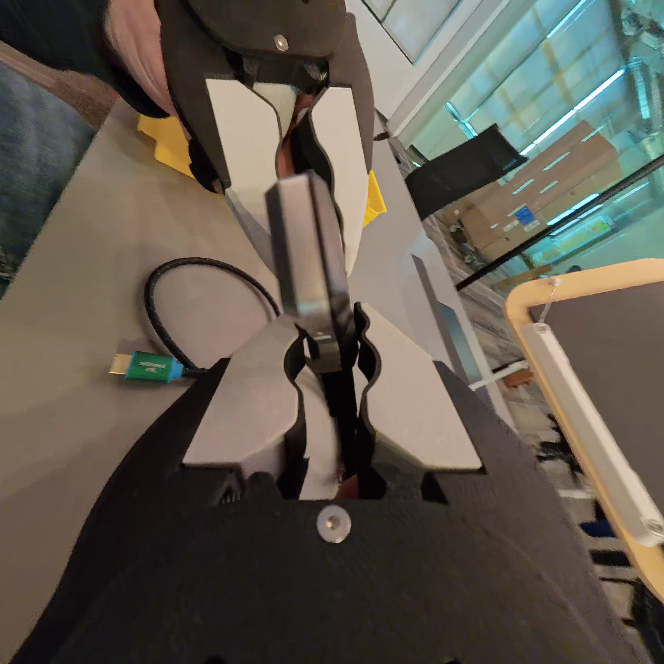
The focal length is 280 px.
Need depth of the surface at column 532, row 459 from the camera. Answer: Depth: 6.5 cm.
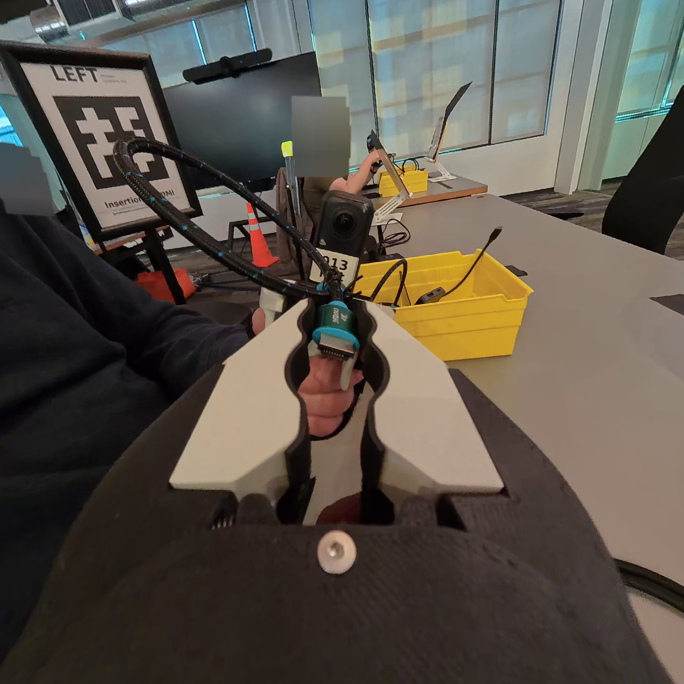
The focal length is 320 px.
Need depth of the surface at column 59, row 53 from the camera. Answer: Depth: 51.9 cm.
